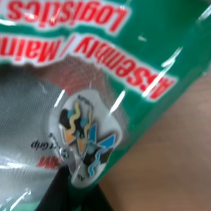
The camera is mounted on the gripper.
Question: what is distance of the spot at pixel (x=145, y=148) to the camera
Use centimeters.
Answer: 10 centimetres

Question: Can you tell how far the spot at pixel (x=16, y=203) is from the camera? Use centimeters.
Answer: 10 centimetres

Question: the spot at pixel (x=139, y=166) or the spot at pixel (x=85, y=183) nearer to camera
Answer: the spot at pixel (x=85, y=183)

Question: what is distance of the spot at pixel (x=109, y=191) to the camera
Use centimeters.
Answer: 11 centimetres

